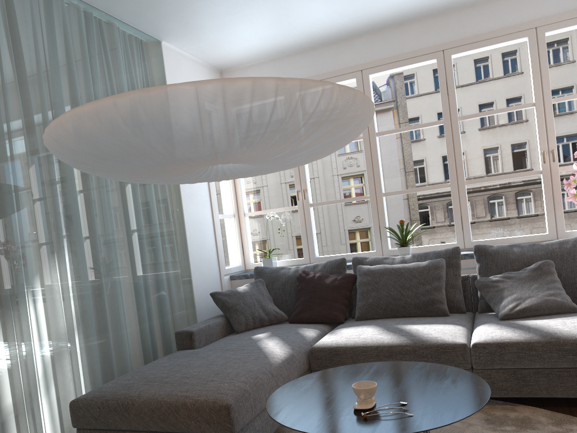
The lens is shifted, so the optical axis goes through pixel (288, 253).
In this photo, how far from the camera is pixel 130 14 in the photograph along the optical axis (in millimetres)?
3505

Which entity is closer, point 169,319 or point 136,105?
point 136,105

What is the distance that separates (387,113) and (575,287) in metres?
58.6

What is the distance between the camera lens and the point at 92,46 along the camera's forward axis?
3280mm

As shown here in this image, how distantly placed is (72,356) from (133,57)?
218 centimetres

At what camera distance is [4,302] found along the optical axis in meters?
2.51

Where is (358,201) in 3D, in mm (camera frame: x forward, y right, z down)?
(61187, 8614, -6435)

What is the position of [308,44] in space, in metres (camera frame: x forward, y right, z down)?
(4.47, 0.18, -1.87)

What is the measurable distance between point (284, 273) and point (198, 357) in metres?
1.27

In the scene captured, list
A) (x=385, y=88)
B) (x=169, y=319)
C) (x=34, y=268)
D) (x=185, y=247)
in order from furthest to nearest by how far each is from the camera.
(x=385, y=88) > (x=185, y=247) > (x=169, y=319) > (x=34, y=268)

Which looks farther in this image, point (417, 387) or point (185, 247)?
point (185, 247)

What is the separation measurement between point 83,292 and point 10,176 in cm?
78

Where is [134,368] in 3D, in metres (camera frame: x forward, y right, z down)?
(3.34, -1.03, 0.77)

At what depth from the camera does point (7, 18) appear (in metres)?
2.69

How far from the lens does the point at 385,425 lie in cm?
160

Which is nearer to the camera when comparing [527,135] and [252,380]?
[252,380]

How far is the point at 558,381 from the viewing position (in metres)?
2.60

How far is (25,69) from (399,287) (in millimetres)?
2704

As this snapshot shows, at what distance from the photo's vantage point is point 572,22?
12.3 feet

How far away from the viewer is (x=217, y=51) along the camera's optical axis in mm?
4363

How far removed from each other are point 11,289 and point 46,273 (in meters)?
0.23

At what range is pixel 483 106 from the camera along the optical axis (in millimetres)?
53985

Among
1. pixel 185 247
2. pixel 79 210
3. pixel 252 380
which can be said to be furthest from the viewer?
pixel 185 247
